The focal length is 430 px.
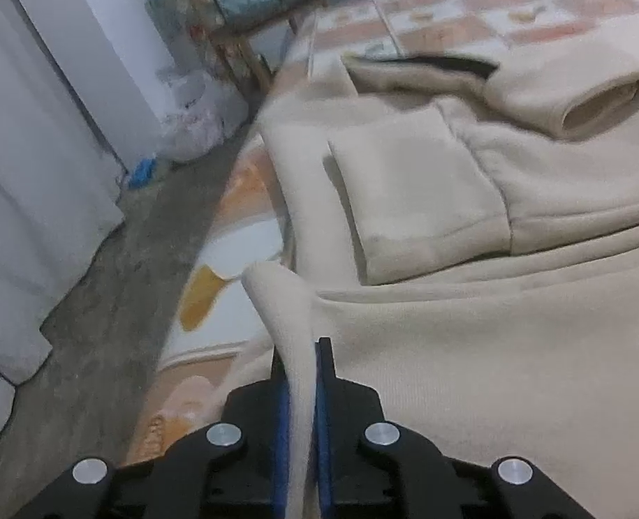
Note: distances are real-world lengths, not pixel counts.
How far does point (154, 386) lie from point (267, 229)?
0.380ft

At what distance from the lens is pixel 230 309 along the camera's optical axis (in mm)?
230

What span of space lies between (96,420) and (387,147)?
969 mm

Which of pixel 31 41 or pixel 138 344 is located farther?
pixel 31 41

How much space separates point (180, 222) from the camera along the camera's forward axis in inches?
53.04

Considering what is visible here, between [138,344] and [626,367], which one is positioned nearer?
[626,367]

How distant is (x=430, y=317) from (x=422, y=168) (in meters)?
0.087

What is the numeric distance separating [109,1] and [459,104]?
1819 millimetres

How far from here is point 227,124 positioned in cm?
165.9

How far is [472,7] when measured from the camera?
1.498 feet

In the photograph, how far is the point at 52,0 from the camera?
123.9 cm

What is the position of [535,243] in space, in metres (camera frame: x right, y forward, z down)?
(0.091, 0.166, -0.006)

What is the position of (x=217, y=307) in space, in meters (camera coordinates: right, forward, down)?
(-0.057, 0.235, 0.027)

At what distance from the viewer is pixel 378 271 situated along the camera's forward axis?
183 mm

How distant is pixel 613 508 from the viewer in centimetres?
9.1

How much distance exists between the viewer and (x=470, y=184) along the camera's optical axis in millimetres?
189

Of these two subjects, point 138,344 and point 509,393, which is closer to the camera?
point 509,393
